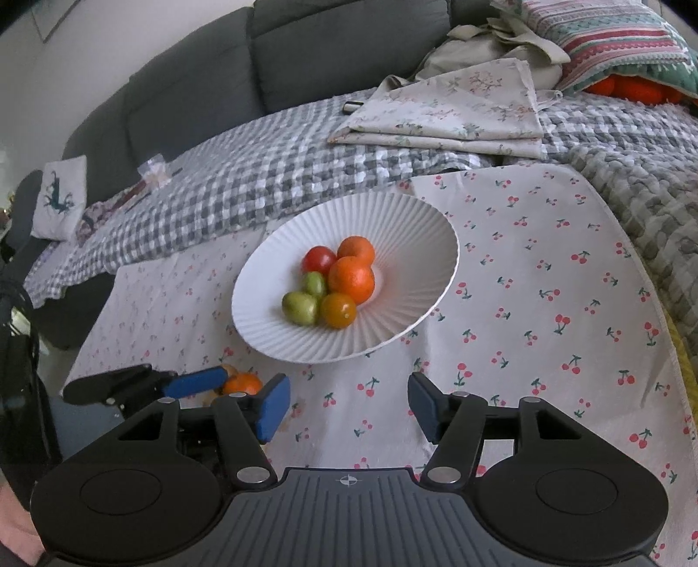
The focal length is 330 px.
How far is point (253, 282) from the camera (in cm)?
31.3
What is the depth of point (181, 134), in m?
0.864
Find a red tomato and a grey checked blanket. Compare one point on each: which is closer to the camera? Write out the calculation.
Red tomato: pixel (318, 258), depth ≈ 30.0 cm
Grey checked blanket: pixel (270, 168), depth ≈ 46.0 cm
Depths: 30.0 < 46.0
Closer to the camera: red tomato
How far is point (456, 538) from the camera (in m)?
0.039
